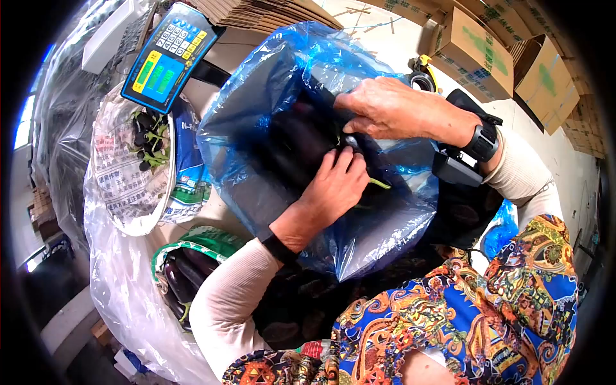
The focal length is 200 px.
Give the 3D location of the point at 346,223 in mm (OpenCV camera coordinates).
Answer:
(65, 37, 351)

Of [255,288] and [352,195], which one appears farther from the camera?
[352,195]

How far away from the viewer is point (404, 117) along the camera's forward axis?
166 millimetres

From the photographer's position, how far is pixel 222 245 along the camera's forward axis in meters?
0.52

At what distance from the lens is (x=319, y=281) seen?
36.6cm

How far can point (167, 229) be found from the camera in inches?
30.81

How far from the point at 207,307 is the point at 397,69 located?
0.75m

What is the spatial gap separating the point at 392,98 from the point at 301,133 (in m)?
0.22

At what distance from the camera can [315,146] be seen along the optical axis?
35.9 centimetres

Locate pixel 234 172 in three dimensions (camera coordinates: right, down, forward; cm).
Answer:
(-13.6, -5.5, 33.1)

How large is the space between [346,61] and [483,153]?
235 millimetres

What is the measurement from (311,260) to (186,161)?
433 mm

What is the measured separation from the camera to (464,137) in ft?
0.47

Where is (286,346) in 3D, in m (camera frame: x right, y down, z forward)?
(-0.041, 0.249, 0.275)

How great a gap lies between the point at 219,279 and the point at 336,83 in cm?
32.5

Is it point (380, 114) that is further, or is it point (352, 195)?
point (352, 195)

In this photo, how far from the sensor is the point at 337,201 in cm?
29.0

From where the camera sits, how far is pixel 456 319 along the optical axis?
150 millimetres

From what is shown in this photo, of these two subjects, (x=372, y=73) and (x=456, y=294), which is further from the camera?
(x=372, y=73)

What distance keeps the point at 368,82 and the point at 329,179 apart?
14.9 centimetres

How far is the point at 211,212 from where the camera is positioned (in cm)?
73.6
